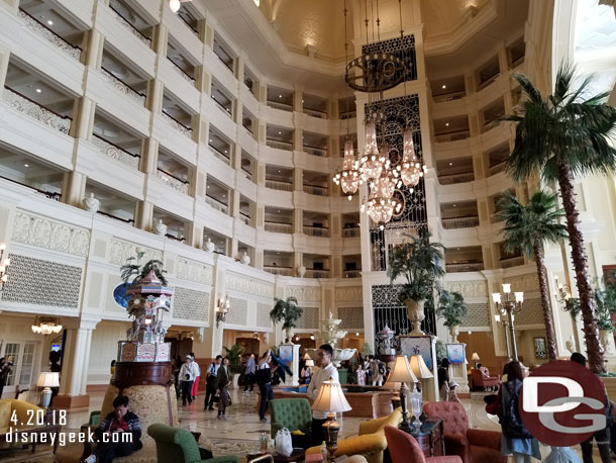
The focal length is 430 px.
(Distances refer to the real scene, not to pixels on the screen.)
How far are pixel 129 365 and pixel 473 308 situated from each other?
17.2m

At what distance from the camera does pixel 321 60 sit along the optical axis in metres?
22.9

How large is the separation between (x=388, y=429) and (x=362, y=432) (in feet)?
4.40

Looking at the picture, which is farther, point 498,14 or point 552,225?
point 498,14

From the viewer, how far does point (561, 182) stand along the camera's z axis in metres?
7.32

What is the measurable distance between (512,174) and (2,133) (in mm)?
10683

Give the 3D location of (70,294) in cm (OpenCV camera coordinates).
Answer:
(-562, 149, 1020)

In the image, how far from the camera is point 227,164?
1853 cm

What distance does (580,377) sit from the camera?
201cm

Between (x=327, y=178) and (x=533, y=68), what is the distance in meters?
11.9

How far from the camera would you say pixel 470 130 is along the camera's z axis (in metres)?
21.7

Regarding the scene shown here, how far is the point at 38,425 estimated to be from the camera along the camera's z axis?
19.8 ft

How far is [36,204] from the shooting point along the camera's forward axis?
9.43m

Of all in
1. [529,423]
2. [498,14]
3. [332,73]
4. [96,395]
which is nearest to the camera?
[529,423]

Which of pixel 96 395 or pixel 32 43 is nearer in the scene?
pixel 32 43

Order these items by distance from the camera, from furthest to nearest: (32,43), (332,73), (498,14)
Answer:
(332,73)
(498,14)
(32,43)

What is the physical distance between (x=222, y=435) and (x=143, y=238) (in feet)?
22.7

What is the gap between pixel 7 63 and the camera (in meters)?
9.63

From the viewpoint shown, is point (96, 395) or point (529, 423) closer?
point (529, 423)

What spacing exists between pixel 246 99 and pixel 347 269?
10.4 m

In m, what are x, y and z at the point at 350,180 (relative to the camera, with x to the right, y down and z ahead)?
(1.08, -1.28, 10.83)

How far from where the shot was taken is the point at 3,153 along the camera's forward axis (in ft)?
39.1

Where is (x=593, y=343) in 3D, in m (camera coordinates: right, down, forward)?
(4.34, 1.70, 6.56)
